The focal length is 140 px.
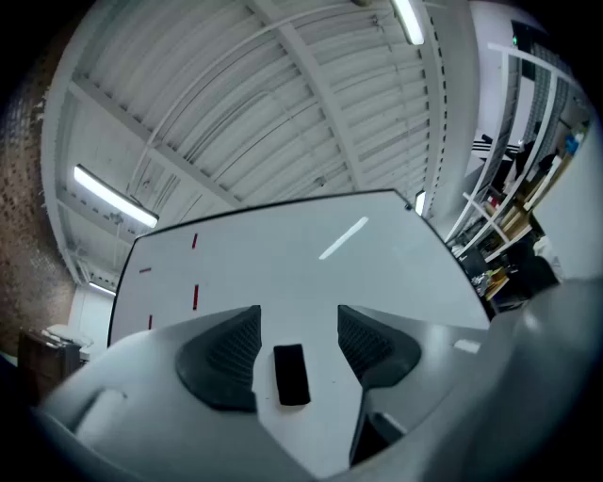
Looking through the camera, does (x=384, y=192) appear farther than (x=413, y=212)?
Yes

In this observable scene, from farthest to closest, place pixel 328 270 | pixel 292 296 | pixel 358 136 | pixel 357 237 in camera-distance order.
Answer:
pixel 358 136 > pixel 357 237 > pixel 328 270 > pixel 292 296

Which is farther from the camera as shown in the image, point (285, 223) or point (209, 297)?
point (285, 223)

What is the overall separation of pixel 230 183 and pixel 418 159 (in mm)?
3064

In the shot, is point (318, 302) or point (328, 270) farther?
point (328, 270)

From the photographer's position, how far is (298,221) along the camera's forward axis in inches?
18.12

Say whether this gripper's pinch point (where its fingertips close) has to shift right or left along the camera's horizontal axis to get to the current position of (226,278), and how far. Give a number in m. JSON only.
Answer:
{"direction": "left", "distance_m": 0.203}

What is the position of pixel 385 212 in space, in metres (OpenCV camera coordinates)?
(0.323, -0.106, 0.493)

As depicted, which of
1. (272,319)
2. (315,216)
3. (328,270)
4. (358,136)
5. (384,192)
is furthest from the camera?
(358,136)

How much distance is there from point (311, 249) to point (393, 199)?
17.82 inches

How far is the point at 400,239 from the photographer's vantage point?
414 mm

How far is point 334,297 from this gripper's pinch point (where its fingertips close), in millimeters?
229

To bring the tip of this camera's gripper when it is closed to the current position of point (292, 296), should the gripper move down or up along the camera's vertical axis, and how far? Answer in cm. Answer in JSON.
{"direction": "down", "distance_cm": 7.8}

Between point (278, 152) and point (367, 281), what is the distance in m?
1.633

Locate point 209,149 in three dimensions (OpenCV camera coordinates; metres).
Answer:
(-0.966, -0.957, 1.194)

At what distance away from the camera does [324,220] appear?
46.3 centimetres

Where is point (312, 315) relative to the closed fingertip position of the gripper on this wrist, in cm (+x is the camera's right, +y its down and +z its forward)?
(1.6, 11.4, 18.0)

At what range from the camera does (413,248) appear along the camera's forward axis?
39.2 cm

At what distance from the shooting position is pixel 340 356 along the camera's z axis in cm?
23.6

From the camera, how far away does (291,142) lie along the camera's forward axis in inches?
55.34

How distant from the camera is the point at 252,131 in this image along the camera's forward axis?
120.2 centimetres

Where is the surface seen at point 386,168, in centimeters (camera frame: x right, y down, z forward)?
(137.9, -116.4, 195.6)

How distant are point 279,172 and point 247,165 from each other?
40.0cm

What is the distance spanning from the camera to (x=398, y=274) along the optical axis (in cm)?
34.2

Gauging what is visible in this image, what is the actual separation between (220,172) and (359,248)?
5.666ft

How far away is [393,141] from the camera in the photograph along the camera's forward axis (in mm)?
1595

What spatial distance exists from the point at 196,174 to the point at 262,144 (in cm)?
79.1
